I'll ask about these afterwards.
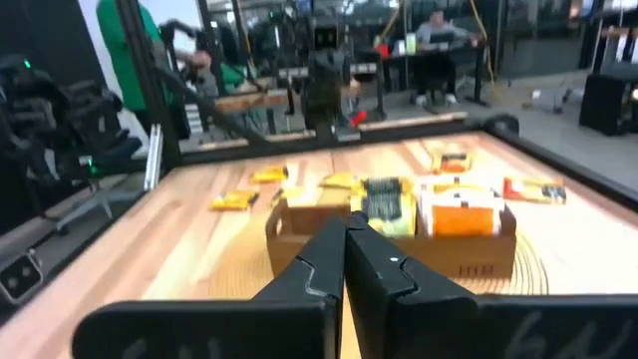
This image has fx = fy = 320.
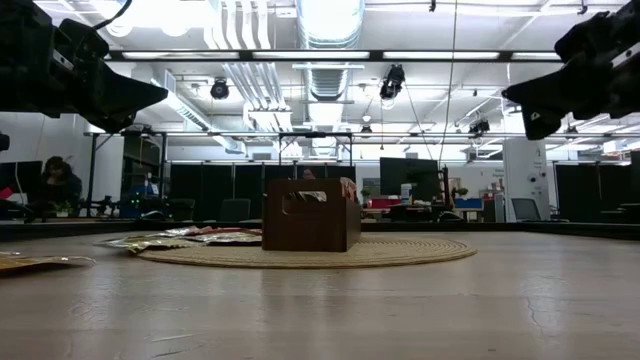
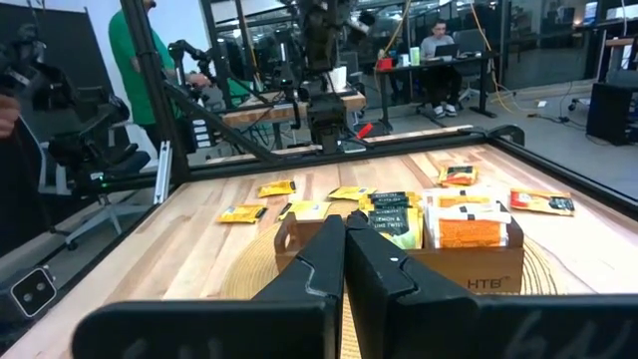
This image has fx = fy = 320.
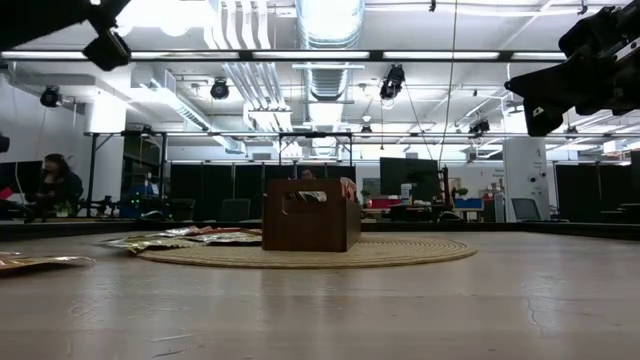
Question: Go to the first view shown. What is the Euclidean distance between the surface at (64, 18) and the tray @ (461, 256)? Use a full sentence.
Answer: The 3D distance between the surface at (64, 18) and the tray @ (461, 256) comes to 3.76 m.

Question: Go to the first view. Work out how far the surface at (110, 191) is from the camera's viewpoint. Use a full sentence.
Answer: As far as I can tell, the surface at (110, 191) is 2.79 m from the camera.

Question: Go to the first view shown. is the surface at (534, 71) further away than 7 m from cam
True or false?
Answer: False.

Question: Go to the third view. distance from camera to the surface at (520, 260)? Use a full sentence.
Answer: In camera coordinates, the surface at (520, 260) has a depth of 0.30 m.

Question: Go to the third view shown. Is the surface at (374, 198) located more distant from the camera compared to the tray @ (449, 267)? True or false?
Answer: True.

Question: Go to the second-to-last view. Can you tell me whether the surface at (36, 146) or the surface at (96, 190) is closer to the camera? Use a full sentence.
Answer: Depth-wise, of the surface at (36, 146) and the surface at (96, 190), the nearer is the surface at (96, 190).

